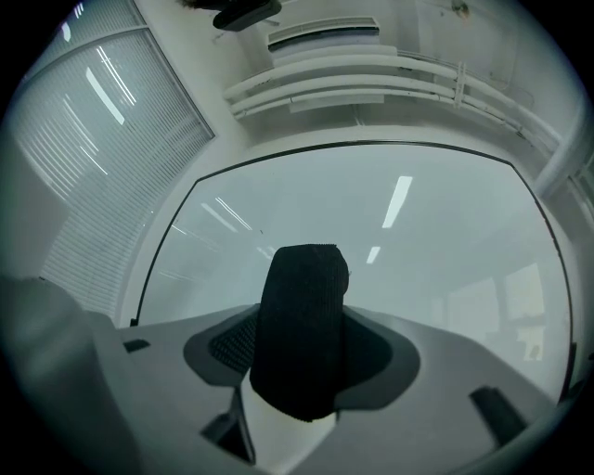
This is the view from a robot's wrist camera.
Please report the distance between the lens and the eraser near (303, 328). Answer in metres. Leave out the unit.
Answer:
0.078
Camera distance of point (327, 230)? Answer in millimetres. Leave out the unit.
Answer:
216
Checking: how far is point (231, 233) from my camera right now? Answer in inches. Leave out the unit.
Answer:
10.8
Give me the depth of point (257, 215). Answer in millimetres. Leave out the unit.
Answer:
276
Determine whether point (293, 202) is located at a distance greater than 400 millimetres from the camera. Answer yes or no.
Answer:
no
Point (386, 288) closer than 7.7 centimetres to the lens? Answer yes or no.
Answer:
no
